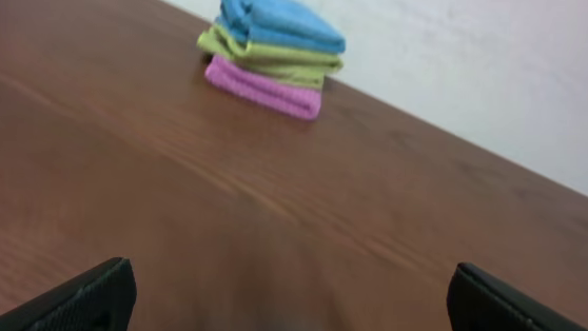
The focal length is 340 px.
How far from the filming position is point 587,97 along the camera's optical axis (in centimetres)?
54.8

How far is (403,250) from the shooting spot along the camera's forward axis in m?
0.331

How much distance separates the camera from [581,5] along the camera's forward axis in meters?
0.498

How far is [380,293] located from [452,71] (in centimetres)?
44.3

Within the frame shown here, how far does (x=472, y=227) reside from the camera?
39.9 centimetres

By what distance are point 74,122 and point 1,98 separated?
6.6cm

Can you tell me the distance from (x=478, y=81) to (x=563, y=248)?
11.20 inches

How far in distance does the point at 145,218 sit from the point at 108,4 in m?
0.427

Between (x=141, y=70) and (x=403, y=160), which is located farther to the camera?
(x=403, y=160)

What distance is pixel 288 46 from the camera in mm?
438

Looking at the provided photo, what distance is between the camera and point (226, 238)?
27.1 cm

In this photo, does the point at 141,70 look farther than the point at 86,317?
Yes

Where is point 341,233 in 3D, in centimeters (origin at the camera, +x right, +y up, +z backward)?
(4.4, -6.3, -32.0)

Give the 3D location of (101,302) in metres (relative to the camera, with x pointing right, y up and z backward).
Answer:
(-0.045, -0.032, -0.080)

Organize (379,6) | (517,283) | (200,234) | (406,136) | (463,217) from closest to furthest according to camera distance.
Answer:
(200,234) < (517,283) < (463,217) < (406,136) < (379,6)

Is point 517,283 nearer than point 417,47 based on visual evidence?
Yes

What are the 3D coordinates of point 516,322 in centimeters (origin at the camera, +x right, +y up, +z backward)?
(4.4, -3.1, -6.9)

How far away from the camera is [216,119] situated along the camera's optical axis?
387 millimetres

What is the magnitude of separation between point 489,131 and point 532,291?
0.335 meters

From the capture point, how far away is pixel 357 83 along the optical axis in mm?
626

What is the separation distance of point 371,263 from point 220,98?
261 mm

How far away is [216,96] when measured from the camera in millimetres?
424

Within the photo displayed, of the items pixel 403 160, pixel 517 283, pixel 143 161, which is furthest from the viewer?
pixel 403 160
